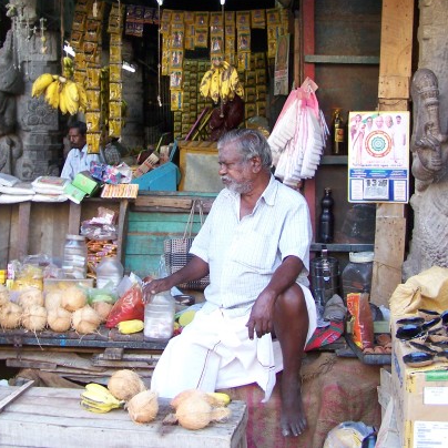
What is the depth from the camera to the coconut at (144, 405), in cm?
270.0
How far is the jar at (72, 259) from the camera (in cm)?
403.0
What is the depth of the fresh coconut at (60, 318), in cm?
335.8
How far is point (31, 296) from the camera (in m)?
3.43
